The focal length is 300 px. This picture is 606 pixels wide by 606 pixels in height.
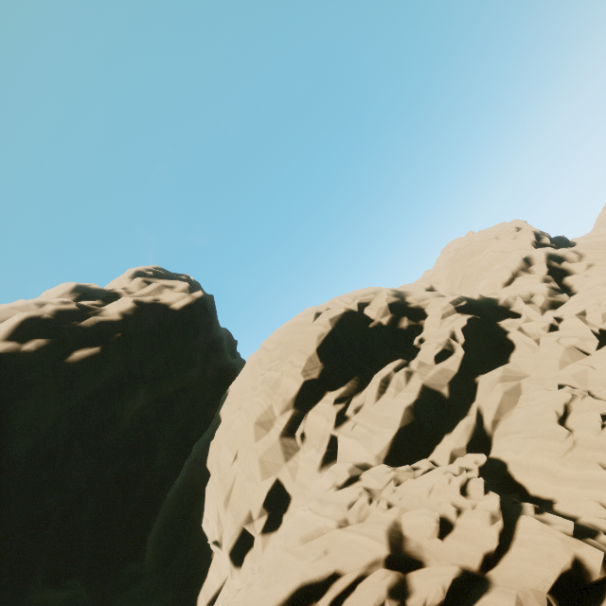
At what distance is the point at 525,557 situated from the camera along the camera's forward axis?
5988mm

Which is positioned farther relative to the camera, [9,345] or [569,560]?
[9,345]

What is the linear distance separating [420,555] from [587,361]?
14025 millimetres

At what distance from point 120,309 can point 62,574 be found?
1880 centimetres

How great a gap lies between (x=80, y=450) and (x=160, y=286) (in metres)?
19.0

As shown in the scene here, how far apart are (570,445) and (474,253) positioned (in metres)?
30.2

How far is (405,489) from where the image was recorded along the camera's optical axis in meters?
9.30

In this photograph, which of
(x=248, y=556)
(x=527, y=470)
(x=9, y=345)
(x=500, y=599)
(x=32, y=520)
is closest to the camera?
(x=500, y=599)

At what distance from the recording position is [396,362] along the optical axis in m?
15.7

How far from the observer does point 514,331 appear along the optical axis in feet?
58.7

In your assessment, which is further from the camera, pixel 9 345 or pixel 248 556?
pixel 9 345

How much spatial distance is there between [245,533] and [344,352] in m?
8.94

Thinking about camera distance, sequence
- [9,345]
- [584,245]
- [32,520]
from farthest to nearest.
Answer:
[584,245]
[9,345]
[32,520]

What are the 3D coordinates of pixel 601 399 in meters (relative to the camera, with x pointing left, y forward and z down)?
(-11.00, 11.16, 3.54)

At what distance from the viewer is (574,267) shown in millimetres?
24578

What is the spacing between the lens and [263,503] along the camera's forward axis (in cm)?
1229

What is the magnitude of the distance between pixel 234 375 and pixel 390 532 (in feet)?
84.1

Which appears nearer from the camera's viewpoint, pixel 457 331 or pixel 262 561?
pixel 262 561

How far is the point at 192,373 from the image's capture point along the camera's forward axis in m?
28.8

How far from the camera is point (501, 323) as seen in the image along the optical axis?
62.1ft

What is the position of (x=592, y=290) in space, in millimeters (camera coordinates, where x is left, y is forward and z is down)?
(-19362, 20281, -856)

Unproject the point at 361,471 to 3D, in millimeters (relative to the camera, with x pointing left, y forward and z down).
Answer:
(-2057, 10703, 5937)

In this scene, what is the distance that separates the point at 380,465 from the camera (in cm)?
1078
